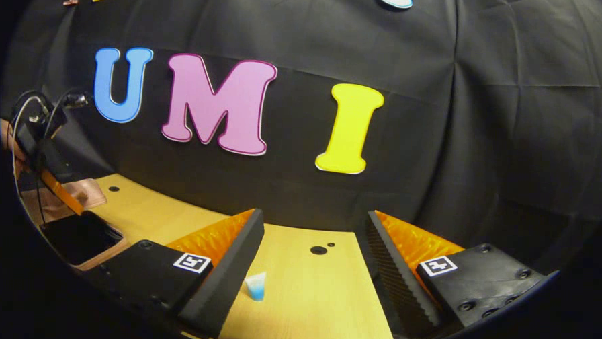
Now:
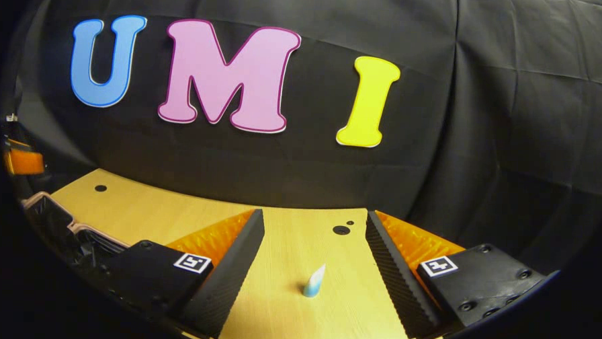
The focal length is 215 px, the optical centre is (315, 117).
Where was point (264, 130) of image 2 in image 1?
[247, 152]
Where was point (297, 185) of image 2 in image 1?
[279, 204]
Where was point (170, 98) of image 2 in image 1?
[171, 120]
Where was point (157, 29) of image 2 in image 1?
[161, 61]
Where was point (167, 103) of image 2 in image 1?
[169, 124]
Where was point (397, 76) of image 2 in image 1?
[380, 102]
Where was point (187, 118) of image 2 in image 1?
[184, 138]
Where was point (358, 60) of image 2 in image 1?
[335, 87]
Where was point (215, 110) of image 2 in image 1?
[206, 132]
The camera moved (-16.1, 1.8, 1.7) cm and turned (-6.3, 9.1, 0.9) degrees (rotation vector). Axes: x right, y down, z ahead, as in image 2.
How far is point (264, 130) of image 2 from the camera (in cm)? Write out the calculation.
Same point in image 1: (247, 152)
Lens distortion: too large to triangulate
Estimated depth ≈ 56.6 cm
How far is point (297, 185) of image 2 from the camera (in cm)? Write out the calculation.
Same point in image 1: (279, 204)
Lens distortion: too large to triangulate
Estimated depth ≈ 64.2 cm
